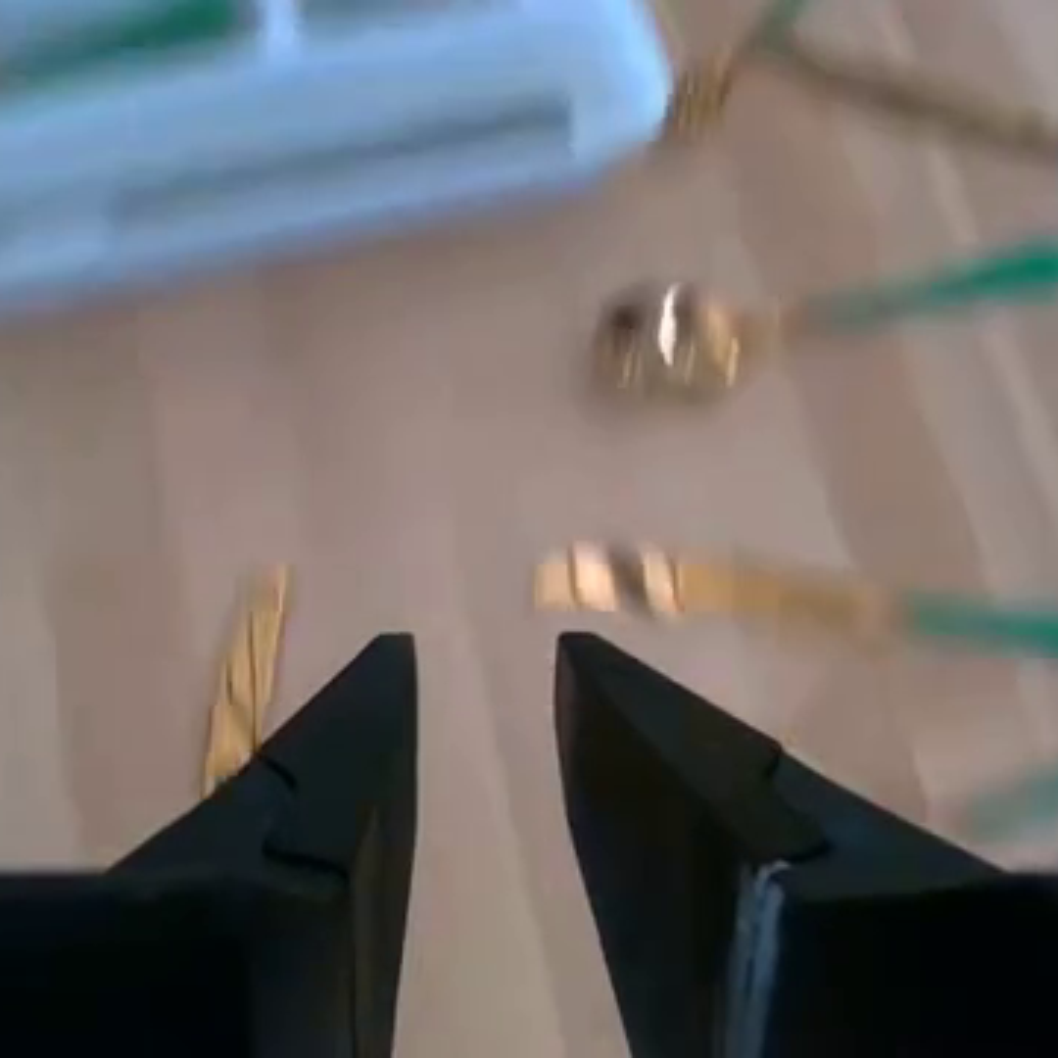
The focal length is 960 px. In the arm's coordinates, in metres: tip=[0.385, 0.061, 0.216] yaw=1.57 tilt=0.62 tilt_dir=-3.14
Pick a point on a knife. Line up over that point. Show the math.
Knife: pixel (245, 674)
Going straight down, the gripper lands at: (435, 750)
Offset right in the image ≈ -0.063 m
Offset up in the image ≈ 0.025 m
Image right, in the arm's axes = (cos(yaw), sin(yaw)) = (cos(1.57), sin(1.57)) = (0.001, 1.000)
Image up, in the arm's axes = (-sin(yaw), cos(yaw)) = (-1.000, 0.001)
Move = offset right × image right + offset up × image up = -0.063 × (0.001, 1.000) + 0.025 × (-1.000, 0.001) = (-0.025, -0.063) m
New position = tip + move = (0.385, 0.061) + (-0.025, -0.063) = (0.360, -0.002) m
Distance to move = √((-0.025)² + (-0.063)²) = 0.068 m
Lined up to begin with (within 0.02 m)? 0.068 ≥ 0.02, so no
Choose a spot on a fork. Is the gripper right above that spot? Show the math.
Fork: pixel (844, 612)
Going straight down, the gripper lands at: (435, 750)
Offset right in the image ≈ 0.144 m
Offset up in the image ≈ 0.048 m
Image right, in the arm's axes = (cos(yaw), sin(yaw)) = (cos(1.57), sin(1.57)) = (0.001, 1.000)
Image up, in the arm's axes = (-sin(yaw), cos(yaw)) = (-1.000, 0.001)
Move = offset right × image right + offset up × image up = 0.144 × (0.001, 1.000) + 0.048 × (-1.000, 0.001) = (-0.048, 0.144) m
New position = tip + move = (0.385, 0.061) + (-0.048, 0.144) = (0.337, 0.205) m
Distance to move = √((-0.048)² + 0.144²) = 0.152 m
Lined up (within 0.02 m)? 0.152 ≥ 0.02, so no
